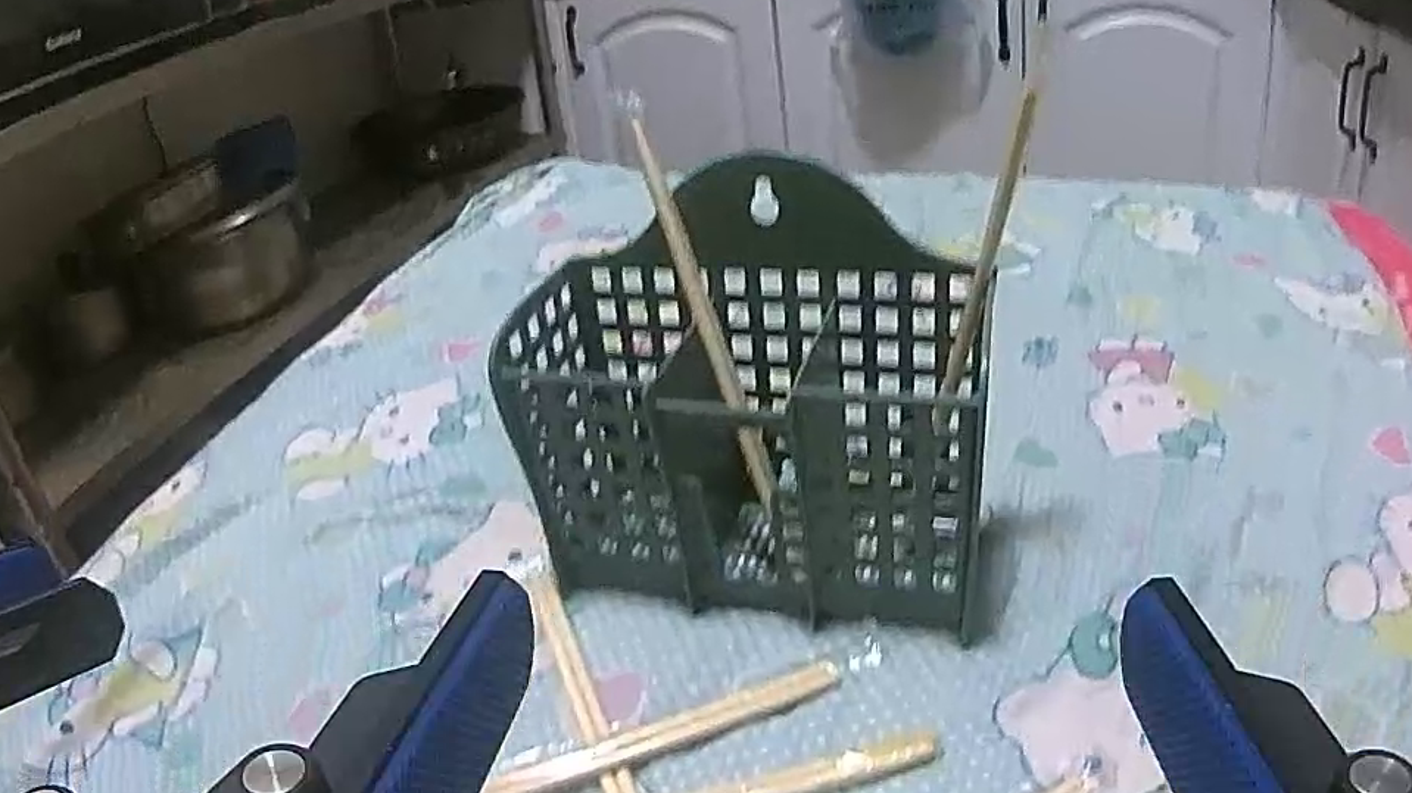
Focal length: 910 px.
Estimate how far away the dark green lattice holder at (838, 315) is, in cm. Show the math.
Physical span ~ 17.5 cm
Edge pixels: (719, 605), (768, 154)
Span in the image = sqrt((768 - 719)**2 + (605 - 154)**2) = 454 px
Distance = focal length * physical span / span in the image = 910 * 17.5 / 454 = 35.1 cm
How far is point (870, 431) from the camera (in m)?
0.29
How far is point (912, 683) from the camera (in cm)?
31.0
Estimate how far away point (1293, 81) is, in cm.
118.0
